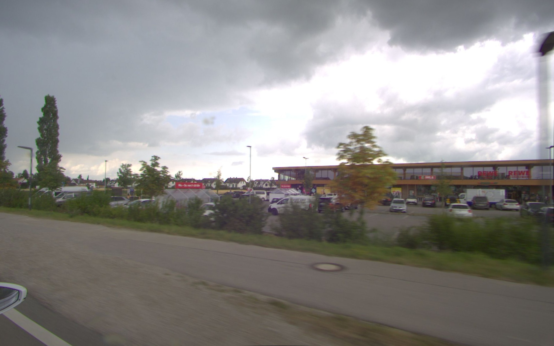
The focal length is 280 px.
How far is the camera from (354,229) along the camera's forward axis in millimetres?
11186

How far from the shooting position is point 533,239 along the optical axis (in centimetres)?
776

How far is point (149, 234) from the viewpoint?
31.7 feet

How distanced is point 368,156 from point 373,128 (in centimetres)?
133

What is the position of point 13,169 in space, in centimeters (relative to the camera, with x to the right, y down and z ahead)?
(-3231, -101, 3462)

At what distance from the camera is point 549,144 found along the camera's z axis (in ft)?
16.5

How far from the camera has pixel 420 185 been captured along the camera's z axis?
59300 millimetres

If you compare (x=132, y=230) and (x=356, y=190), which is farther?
(x=356, y=190)

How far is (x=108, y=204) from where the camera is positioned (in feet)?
66.0

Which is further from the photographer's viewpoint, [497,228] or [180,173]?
[180,173]

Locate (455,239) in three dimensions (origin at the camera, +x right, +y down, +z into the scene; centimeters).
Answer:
(556, 183, 885)

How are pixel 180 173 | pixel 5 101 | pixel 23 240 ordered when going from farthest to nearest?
pixel 180 173, pixel 5 101, pixel 23 240

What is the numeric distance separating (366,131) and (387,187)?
8.79 feet

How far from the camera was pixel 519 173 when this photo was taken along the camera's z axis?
5010cm

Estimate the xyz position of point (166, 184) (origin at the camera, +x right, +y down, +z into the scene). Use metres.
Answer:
(-7.81, 0.39, 19.98)

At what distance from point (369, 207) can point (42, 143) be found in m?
59.9

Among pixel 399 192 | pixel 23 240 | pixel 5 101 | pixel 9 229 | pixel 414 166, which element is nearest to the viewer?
pixel 23 240

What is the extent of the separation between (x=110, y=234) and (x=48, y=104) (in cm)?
5518

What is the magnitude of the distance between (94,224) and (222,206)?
538 cm

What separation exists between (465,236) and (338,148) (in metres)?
5.98

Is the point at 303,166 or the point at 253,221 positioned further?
the point at 303,166

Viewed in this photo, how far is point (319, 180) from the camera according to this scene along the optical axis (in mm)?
69332

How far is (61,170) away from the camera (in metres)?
27.7
